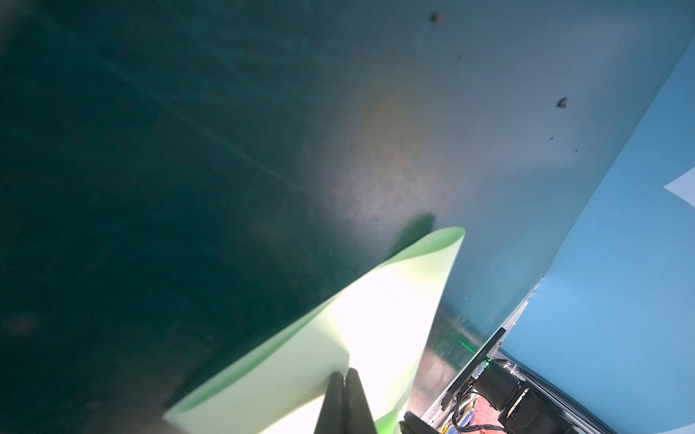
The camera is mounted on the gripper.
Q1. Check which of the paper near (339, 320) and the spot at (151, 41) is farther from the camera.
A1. The paper near (339, 320)

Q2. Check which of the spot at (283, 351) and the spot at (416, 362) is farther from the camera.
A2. The spot at (416, 362)

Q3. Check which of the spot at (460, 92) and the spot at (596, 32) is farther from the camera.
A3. The spot at (596, 32)

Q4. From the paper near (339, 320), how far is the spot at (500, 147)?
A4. 83 mm

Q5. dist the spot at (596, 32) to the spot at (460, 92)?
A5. 88 mm

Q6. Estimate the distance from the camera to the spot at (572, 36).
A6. 90 mm

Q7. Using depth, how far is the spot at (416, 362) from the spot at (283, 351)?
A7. 125 mm

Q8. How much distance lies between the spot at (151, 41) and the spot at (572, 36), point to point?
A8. 124 mm

